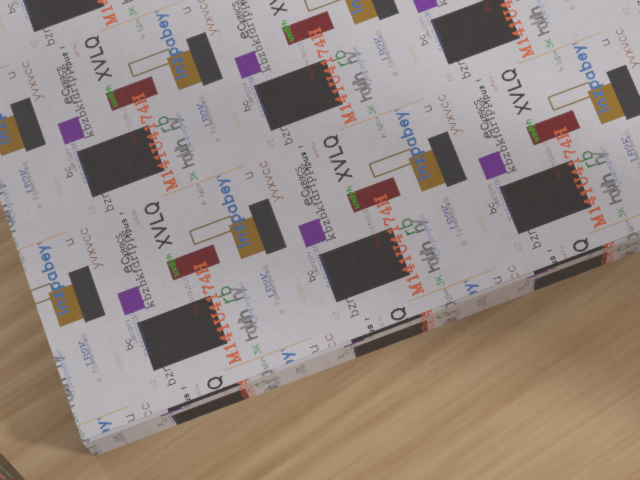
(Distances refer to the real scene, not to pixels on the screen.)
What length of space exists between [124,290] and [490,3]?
15.0 centimetres

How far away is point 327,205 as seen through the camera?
711 millimetres

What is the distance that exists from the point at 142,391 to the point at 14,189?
0.08m

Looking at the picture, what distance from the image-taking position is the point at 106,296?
70.8 centimetres

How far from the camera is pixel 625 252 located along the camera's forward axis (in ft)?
2.35

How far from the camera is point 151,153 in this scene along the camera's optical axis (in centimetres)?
72.0

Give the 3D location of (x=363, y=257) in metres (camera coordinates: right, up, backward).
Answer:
(0.014, -0.005, -0.705)

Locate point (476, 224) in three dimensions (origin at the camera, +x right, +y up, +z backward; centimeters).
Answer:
(4.9, 0.5, -70.5)

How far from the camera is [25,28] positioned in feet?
2.41

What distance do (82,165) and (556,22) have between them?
159 millimetres

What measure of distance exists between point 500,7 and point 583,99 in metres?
0.04

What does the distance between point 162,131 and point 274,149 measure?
0.121ft

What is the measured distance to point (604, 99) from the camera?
0.71m

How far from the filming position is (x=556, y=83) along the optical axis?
2.349 feet

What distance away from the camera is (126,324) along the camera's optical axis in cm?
70.5

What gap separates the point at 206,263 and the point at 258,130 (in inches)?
1.84

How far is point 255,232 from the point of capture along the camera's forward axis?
2.329 ft

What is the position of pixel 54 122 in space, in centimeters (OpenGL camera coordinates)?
(-8.6, 3.8, -72.6)
